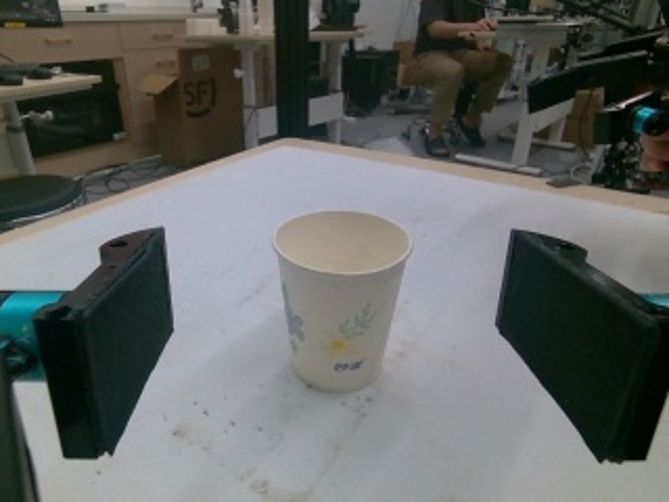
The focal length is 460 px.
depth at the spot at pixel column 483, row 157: 2.93 meters
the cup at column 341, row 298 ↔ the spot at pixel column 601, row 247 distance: 0.32 meters
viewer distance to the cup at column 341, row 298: 0.21 meters
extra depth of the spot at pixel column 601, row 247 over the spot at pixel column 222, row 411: 0.19 meters
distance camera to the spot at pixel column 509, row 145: 3.26 meters
